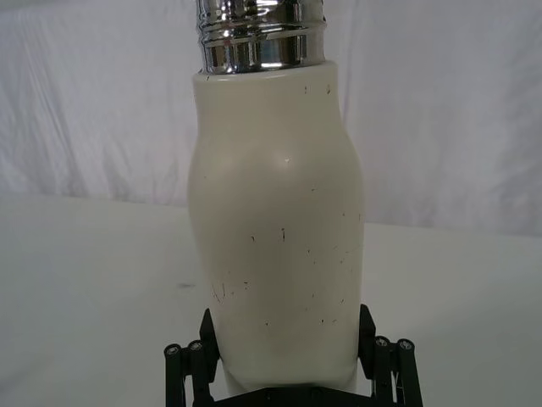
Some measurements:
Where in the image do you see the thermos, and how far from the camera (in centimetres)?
(279, 236), 10.8 cm
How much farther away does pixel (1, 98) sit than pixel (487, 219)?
18.4 cm.
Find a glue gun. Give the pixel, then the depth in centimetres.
Can't see any glue gun.
